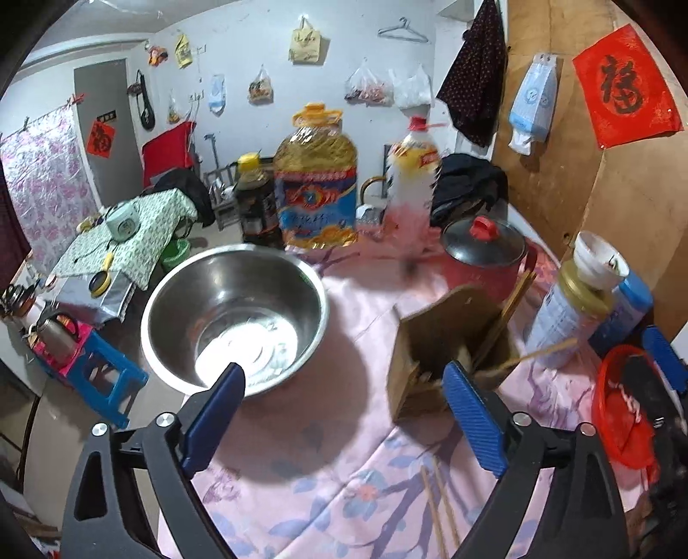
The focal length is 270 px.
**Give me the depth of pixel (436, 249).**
It's about 0.591 m away.

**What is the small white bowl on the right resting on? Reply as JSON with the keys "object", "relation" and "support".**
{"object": "small white bowl", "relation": "on", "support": "can with a gold-coloured lid"}

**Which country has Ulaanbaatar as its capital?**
Mongolia

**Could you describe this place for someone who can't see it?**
It's a lived-in room with a table covered by a pink floral cloth, holding a big metal basin, bottles, a lidded pot and a container with sticks in it. Bags hang along the pale wall behind, and a red paper with a black character is stuck to a wooden panel on the right. A blue stool and a second covered table stand further back on the left.

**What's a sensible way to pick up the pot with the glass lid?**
Check that it isn't hot, then lift it level by its side handles rather than by the lid knob.

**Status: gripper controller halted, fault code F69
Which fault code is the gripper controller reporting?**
Fault code F69

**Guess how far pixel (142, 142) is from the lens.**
The depth is 1.855 m.

